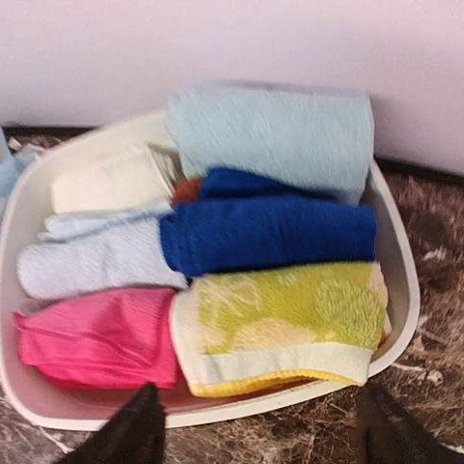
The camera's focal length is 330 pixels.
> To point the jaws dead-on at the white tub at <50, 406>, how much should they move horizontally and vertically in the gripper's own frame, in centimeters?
17.3 centimeters to the left / 13.3 centimeters down
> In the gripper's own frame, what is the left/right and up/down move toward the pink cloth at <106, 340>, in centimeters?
11.4 centimeters to the left / 8.0 centimeters down
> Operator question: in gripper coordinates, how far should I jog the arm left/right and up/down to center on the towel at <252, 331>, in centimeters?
0.5 centimeters to the left / 4.8 centimeters down
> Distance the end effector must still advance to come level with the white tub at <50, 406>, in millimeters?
approximately 65 millimeters
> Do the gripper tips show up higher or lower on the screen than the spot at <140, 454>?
higher
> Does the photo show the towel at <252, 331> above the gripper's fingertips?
yes
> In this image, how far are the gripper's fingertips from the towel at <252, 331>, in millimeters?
approximately 98 millimeters
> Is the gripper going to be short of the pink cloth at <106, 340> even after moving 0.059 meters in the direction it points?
yes
